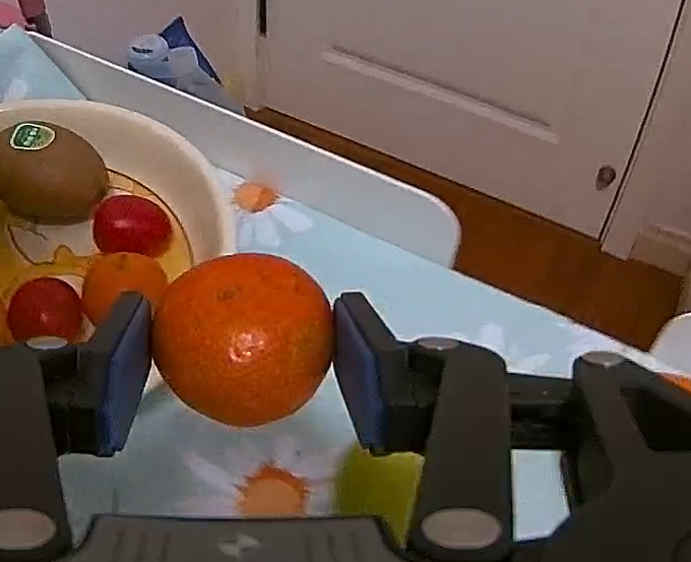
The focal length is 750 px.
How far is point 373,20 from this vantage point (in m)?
1.32

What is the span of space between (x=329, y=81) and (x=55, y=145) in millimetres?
1200

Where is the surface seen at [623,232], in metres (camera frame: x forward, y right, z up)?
(1.380, 0.531, 0.075)

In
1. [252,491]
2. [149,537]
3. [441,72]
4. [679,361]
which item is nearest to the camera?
[149,537]

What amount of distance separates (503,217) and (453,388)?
1.42m

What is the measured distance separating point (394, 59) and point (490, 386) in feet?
4.41

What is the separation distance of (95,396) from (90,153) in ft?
0.89

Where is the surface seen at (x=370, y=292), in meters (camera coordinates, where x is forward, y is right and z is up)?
(0.344, 0.011, -0.005)

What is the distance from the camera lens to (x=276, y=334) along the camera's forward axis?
13.3cm

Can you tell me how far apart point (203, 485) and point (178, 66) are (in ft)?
2.62

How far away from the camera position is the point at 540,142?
134.2 cm

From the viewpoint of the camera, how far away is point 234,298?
5.31 inches

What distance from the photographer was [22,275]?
32.5 centimetres

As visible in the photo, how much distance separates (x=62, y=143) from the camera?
1.099 feet

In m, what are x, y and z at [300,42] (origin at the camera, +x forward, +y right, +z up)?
(1.439, -0.085, 0.469)

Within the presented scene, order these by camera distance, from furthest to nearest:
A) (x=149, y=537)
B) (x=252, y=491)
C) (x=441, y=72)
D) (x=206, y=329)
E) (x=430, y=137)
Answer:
(x=430, y=137), (x=441, y=72), (x=252, y=491), (x=206, y=329), (x=149, y=537)

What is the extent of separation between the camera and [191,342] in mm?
133

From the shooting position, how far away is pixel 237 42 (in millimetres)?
1479

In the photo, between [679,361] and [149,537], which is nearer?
[149,537]

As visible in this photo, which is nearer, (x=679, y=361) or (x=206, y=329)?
(x=206, y=329)

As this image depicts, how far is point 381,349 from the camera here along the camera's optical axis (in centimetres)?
11.2

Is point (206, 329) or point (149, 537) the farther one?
point (206, 329)

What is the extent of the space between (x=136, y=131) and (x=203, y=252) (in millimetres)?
78
